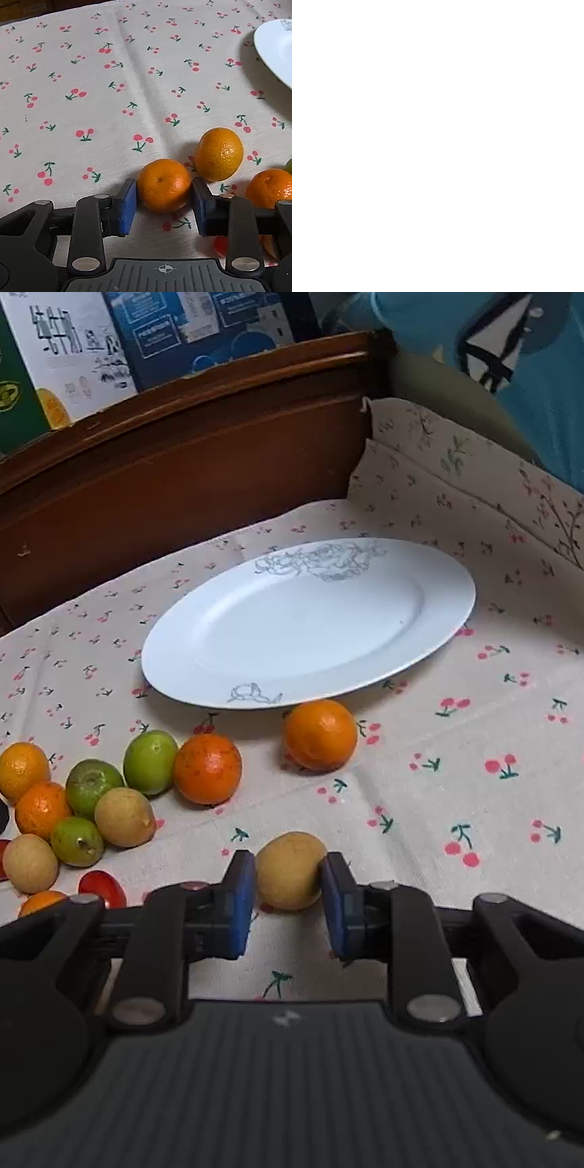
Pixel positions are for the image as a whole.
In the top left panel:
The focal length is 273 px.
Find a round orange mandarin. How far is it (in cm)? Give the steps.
Position in the image: (163, 184)
Endpoints: (164, 158), (164, 213)
Size in pixels = 213 - 158 = 55 px
True size ≈ 3.2 cm
Depth = focal length · true size / size in pixels = 273 · 3.2 / 55 = 15.9 cm
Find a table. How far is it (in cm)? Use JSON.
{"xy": [56, 93], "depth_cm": 22.1}
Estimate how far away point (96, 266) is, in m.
0.06
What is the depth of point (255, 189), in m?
0.15
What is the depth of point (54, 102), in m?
0.21
